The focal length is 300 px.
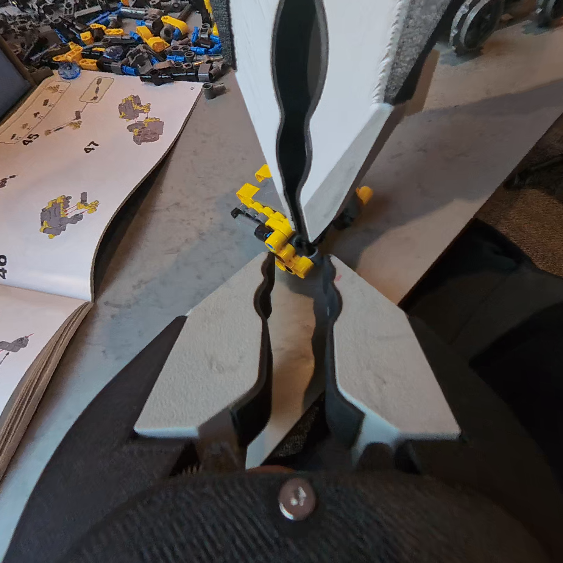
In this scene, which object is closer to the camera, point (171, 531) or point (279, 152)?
point (171, 531)

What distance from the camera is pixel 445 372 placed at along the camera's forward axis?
0.241 ft

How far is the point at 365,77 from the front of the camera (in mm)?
79

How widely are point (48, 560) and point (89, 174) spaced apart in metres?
0.20

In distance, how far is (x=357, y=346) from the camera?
0.08 m

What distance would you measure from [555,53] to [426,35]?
26.2cm

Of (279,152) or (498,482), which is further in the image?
(279,152)

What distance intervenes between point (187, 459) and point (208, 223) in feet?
0.46

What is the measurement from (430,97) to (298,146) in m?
0.16

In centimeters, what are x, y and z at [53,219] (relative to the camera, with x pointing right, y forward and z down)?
(-11.9, 17.1, -3.3)

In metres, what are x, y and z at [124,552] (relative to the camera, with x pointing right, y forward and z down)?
(-0.022, 0.045, 0.039)

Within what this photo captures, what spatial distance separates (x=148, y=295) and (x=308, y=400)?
97mm

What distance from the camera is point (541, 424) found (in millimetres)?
128

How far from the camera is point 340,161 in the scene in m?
0.10

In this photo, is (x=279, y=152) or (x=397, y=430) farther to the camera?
(x=279, y=152)

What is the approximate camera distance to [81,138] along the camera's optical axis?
0.22 meters

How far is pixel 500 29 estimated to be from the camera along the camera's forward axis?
23.9cm

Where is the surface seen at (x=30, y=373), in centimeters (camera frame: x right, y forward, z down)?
(-10.7, 13.8, 4.0)

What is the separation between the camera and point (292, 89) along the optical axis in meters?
0.10

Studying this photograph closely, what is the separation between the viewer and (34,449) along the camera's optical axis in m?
0.14
